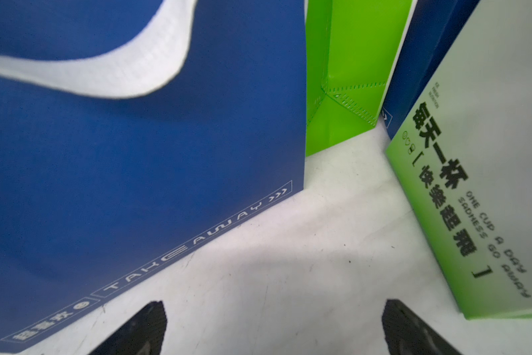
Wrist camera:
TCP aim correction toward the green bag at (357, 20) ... Right by 4.9 cm and up by 11.1 cm
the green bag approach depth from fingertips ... 9.6 cm
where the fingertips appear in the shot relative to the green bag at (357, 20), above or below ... Below
